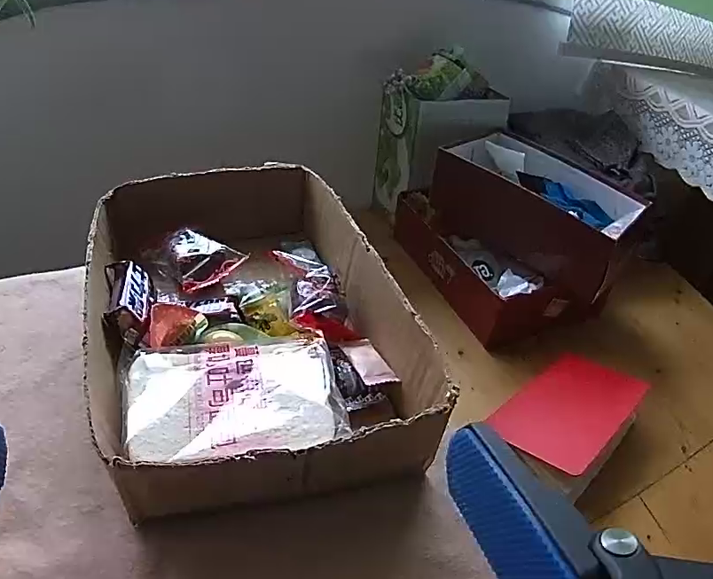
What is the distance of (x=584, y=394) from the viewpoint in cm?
63.8

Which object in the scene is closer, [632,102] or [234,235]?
[234,235]

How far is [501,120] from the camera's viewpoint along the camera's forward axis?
0.904 metres

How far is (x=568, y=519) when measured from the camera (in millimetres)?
83

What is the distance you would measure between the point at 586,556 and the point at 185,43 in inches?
31.64

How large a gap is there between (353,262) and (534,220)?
0.444 metres

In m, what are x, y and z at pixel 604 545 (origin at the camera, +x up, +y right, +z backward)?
(-0.040, 0.042, -0.075)

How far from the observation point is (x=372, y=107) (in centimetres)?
91.4

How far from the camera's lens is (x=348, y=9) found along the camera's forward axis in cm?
79.0

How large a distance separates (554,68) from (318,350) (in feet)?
3.238

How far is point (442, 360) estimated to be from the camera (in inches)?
10.74

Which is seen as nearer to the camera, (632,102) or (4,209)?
(4,209)

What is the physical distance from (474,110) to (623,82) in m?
0.421

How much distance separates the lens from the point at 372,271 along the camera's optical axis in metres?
0.344

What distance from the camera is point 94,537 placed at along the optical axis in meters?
0.229

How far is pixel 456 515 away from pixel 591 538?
20.6cm

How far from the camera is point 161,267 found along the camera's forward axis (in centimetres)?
38.8

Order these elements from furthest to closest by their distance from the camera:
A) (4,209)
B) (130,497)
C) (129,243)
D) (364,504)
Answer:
(4,209) > (129,243) > (364,504) > (130,497)

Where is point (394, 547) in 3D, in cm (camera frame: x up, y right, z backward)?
(-12.7, 2.4, -25.2)

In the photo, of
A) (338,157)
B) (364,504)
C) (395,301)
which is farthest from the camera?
(338,157)

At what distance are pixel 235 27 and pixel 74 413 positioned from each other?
64.4 cm

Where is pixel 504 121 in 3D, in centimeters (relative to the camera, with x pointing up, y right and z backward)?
(28.4, 27.0, -90.9)

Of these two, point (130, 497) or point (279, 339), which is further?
point (279, 339)
